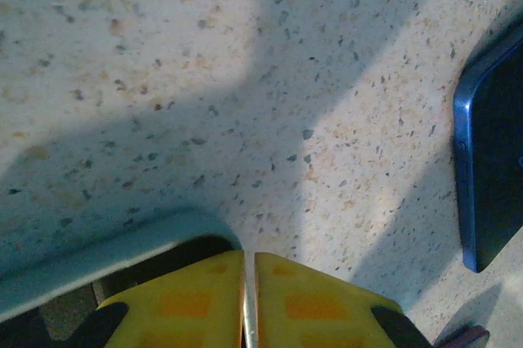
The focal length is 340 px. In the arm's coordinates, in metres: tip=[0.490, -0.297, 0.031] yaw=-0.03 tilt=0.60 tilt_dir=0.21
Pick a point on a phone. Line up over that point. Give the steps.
Phone: at (487, 141)
Spot straight below the gripper: (228, 248)
Gap right in the picture ≈ 0.134 m
Gap up in the picture ≈ 0.012 m
Picture right, in the arm's axes = (cos(yaw), sin(yaw)) = (cos(-0.03), sin(-0.03)) = (1.000, -0.030)
Picture up, in the arm's axes = (-sin(yaw), cos(yaw)) = (0.030, 1.000)
Move = gap right · picture right + gap up · picture up = 0.134 · (1.000, -0.030) + 0.012 · (0.030, 1.000) = (0.134, 0.008) m
Goal = tip + move = (0.490, -0.297) + (0.134, 0.008) = (0.624, -0.289) m
Length of the move = √(0.134² + 0.008²) = 0.134 m
Lined up already (within 0.02 m)? 0.134 ≥ 0.02, so no
